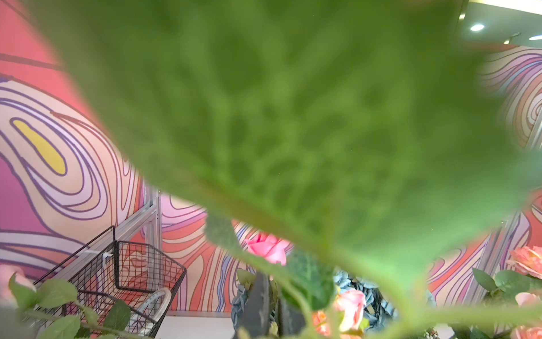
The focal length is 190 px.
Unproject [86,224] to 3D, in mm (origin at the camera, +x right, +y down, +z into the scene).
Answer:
(-338, 94, 354)

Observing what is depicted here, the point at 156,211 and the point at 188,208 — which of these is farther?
the point at 188,208

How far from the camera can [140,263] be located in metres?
0.57

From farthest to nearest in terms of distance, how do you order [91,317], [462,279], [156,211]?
[462,279] → [156,211] → [91,317]

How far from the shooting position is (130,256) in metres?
0.52

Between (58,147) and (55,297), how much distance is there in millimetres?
195

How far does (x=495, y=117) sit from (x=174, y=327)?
2.789 feet

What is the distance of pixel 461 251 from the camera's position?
0.72 meters

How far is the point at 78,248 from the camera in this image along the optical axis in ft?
1.11

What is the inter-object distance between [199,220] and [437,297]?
3.197ft

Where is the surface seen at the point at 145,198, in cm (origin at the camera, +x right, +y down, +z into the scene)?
(-36.5, 7.8, 56.1)

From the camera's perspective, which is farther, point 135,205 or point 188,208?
point 188,208

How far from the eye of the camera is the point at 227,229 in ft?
0.27

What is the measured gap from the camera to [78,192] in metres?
0.33

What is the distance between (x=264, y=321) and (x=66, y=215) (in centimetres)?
41.5

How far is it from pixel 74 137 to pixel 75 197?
0.313ft

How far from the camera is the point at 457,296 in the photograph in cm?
78.0

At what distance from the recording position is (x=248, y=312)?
67 millimetres

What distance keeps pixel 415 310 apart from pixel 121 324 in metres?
0.36

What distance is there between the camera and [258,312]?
0.07 m

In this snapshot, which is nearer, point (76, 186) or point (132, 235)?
point (76, 186)

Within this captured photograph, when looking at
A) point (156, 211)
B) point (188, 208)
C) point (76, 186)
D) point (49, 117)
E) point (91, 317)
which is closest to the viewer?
point (91, 317)

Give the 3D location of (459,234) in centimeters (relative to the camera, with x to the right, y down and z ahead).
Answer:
(6.8, 2.2, 6.8)
